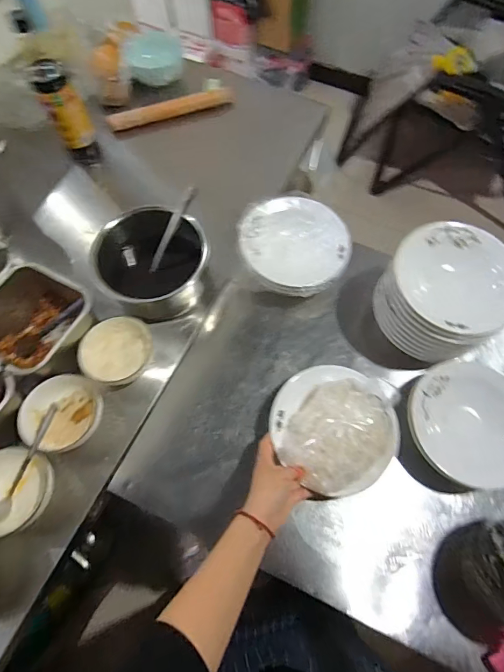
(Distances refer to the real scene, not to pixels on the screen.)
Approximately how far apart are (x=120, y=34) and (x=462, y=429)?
1114 mm

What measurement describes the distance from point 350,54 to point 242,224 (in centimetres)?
162.4

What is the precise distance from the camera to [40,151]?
103.2cm

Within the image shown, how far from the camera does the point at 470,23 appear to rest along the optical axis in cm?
171.7

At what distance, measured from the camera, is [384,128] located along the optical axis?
1816 mm

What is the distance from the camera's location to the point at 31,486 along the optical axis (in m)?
0.626

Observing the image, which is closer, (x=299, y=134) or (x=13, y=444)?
(x=13, y=444)

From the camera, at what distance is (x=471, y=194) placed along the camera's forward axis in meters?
1.781

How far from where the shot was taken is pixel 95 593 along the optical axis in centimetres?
107.7

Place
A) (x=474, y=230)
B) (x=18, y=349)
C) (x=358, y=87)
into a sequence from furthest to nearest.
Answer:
(x=358, y=87) → (x=18, y=349) → (x=474, y=230)

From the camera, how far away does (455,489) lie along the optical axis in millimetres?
602

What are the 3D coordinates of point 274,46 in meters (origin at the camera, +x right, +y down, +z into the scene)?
(0.116, -1.438, 1.960)

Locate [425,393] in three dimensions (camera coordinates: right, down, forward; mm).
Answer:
(278, 90, 633)

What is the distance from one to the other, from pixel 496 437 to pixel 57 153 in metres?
1.168

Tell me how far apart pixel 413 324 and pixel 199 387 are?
36.4 cm

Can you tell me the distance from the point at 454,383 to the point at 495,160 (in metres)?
1.431

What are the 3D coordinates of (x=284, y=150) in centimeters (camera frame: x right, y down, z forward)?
(9.1, -49.5, 105.8)

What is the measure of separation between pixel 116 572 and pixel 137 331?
74.9 centimetres

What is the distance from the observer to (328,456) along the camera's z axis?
1.811 ft

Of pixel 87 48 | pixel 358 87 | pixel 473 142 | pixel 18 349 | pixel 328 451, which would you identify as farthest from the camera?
pixel 358 87

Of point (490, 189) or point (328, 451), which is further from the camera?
point (490, 189)

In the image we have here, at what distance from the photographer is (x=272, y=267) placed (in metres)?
0.717
